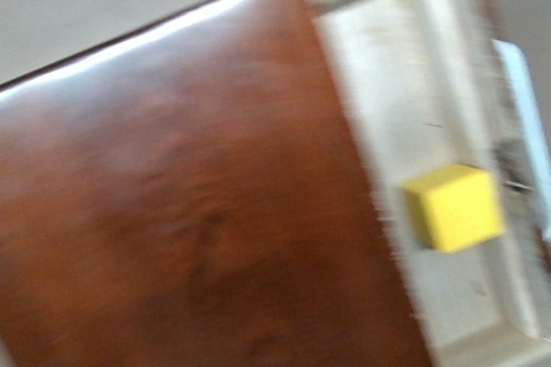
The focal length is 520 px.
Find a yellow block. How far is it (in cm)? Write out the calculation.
Pixel: (454, 201)
Edge pixels: (412, 221), (496, 193)
Size in pixels = sqrt((496 - 412)^2 + (221 - 193)^2) = 89 px
True size: about 6.3 cm
Distance from the camera = focal length * true size / size in pixels = 520 * 6.3 / 89 = 36.8 cm
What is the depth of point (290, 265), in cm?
32.2
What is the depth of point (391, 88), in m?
0.396
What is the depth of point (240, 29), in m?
0.290
